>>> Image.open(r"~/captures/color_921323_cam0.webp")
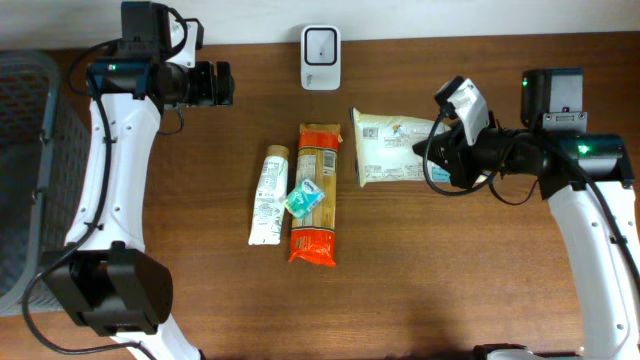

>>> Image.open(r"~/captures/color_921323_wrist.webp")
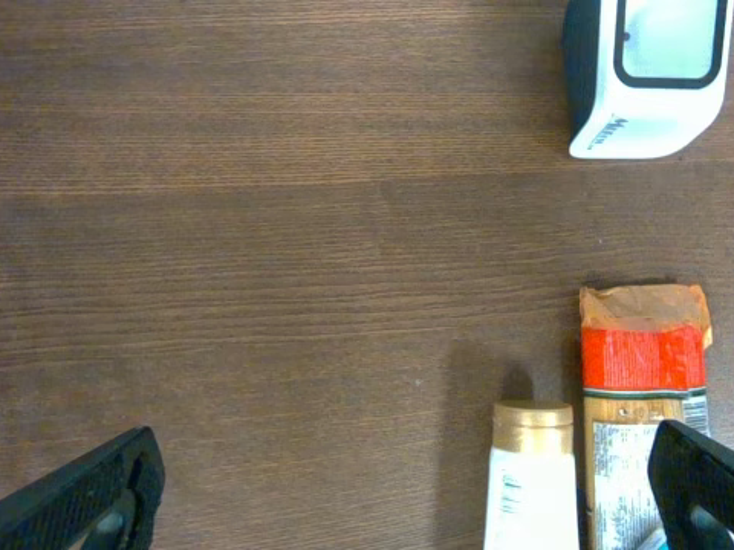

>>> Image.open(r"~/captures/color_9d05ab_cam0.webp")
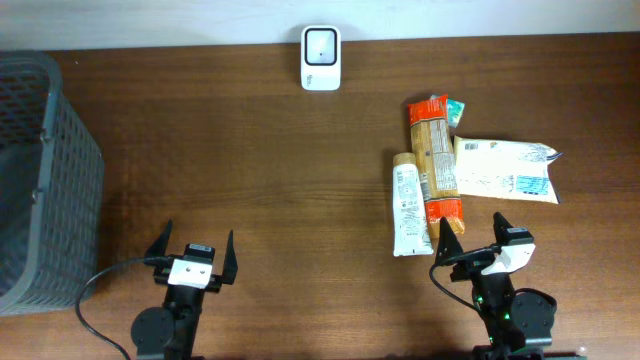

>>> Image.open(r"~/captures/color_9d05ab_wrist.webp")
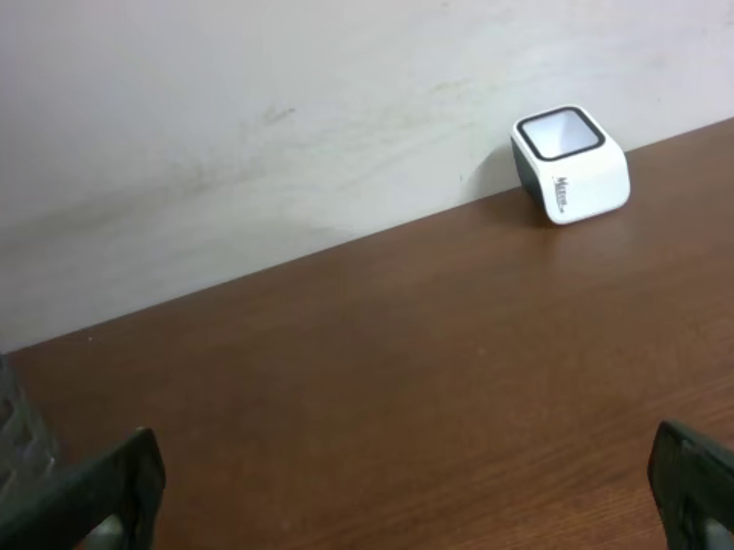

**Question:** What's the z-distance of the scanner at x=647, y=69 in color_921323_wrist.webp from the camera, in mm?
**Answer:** 293mm

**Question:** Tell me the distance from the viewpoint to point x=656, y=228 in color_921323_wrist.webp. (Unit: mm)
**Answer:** 351mm

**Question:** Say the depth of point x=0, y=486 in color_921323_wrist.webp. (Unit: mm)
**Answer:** 309mm

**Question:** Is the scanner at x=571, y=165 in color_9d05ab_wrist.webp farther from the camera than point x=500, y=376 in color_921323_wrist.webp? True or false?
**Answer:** True

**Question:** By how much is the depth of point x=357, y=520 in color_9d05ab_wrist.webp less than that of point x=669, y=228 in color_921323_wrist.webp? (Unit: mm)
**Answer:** 60mm

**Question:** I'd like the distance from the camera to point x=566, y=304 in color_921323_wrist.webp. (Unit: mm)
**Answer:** 340mm

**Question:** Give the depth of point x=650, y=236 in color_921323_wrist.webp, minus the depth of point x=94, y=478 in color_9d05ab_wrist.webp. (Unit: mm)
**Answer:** 267mm

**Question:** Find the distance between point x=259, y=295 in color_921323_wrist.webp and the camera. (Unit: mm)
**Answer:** 332mm

